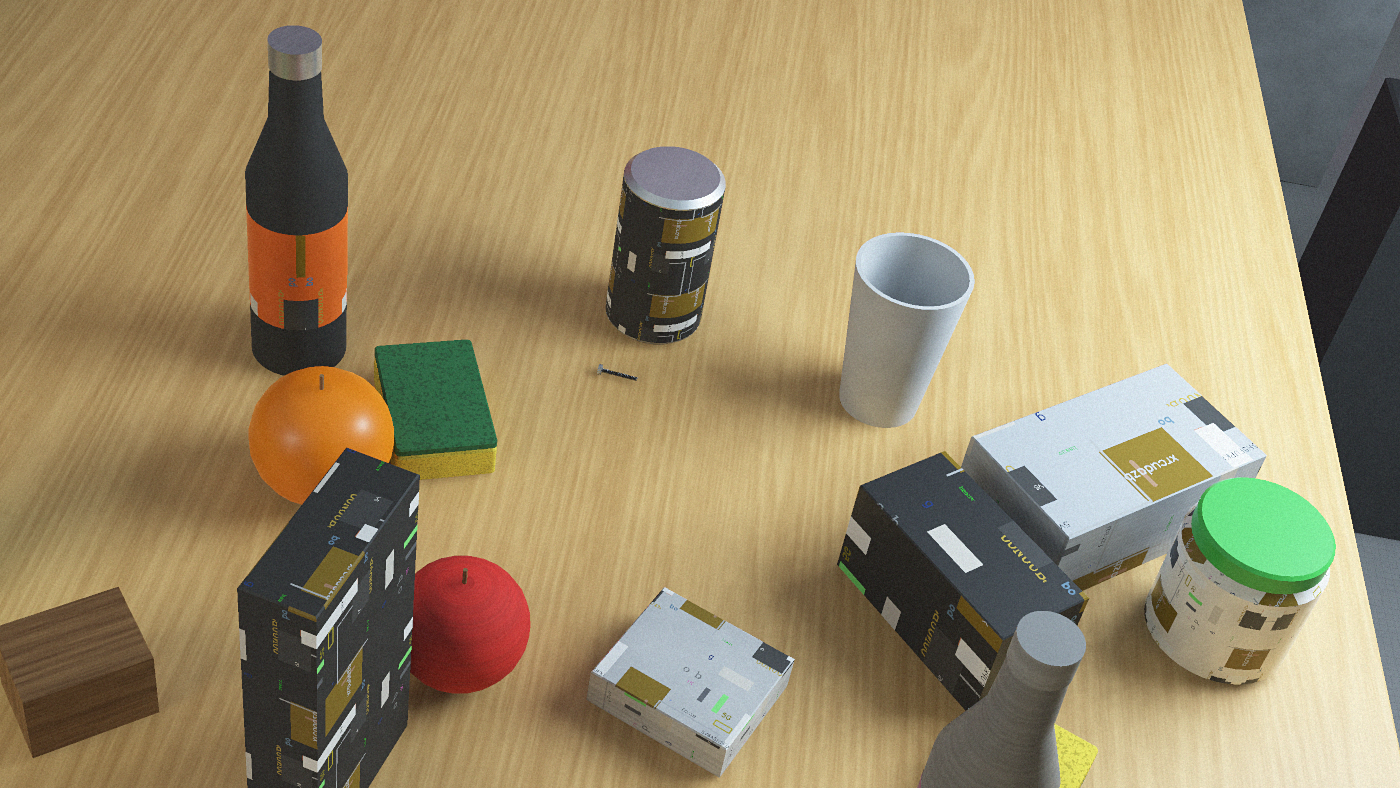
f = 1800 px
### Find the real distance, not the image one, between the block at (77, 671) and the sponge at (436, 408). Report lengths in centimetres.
28.1 centimeters

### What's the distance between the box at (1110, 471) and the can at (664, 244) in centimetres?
31.3 centimeters

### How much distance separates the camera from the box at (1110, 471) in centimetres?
109.0 centimeters

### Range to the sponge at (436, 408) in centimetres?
109.9 centimeters

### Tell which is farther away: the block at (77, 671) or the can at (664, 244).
the can

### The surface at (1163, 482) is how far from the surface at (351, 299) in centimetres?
54.0 centimeters

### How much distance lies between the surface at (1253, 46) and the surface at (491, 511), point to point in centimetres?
209.4 centimeters

